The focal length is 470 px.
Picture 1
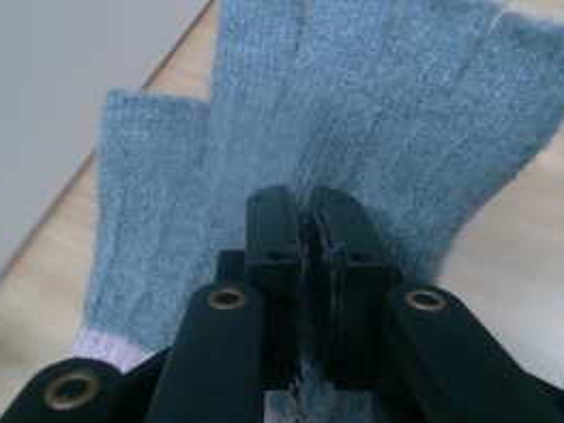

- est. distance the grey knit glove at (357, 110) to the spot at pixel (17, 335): 0.187 m
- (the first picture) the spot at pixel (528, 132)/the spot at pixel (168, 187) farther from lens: the spot at pixel (168, 187)
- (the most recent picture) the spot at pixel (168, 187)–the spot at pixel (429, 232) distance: 0.072 m
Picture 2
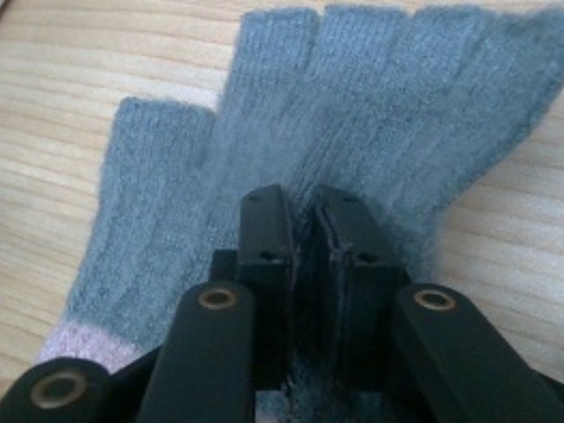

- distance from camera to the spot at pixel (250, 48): 0.126 m
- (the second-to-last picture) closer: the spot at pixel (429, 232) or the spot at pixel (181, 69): the spot at pixel (429, 232)
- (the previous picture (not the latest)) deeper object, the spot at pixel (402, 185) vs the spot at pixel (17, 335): the spot at pixel (17, 335)
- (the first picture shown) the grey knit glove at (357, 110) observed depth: 0.130 m
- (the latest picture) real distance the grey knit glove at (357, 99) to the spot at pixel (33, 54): 0.130 m
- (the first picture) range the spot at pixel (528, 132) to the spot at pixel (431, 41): 0.035 m
